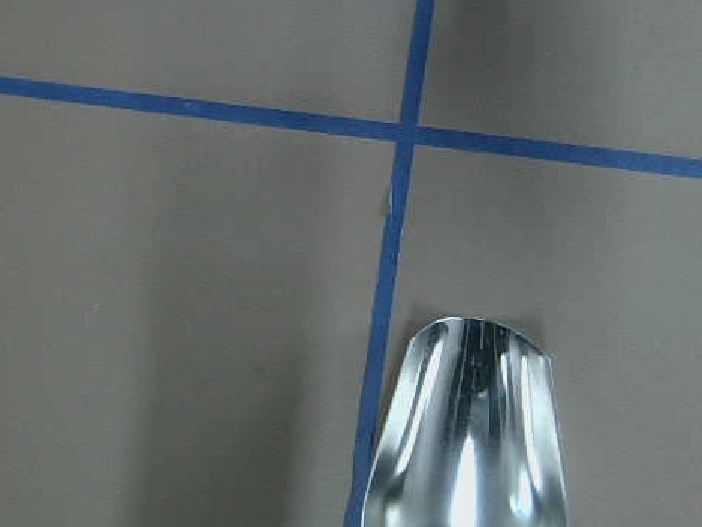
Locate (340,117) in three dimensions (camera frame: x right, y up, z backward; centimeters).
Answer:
(-0.6, 8.0, -37.7)

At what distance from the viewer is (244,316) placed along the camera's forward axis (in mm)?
380

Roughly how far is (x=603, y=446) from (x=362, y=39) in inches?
9.92

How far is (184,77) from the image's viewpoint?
14.98 inches

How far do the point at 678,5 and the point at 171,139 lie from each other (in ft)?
0.93

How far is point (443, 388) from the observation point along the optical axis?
358 millimetres

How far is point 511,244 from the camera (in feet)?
1.23

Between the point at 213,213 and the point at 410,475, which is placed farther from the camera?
the point at 213,213

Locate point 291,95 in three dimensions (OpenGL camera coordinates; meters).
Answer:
(-0.033, 0.093, -0.378)

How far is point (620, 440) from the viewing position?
37.2 cm

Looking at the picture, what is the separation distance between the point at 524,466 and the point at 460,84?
200 mm

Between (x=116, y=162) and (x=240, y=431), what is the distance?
0.542 ft

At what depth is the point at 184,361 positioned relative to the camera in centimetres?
38.2

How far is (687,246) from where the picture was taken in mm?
370

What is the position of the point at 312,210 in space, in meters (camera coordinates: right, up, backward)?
(-0.021, 0.029, -0.378)

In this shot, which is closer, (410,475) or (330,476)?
(410,475)

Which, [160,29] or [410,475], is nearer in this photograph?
[410,475]

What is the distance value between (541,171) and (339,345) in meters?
0.14

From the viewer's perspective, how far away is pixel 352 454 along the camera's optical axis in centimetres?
37.9

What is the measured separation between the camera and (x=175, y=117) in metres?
0.38

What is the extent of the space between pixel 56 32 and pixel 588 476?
1.250 ft
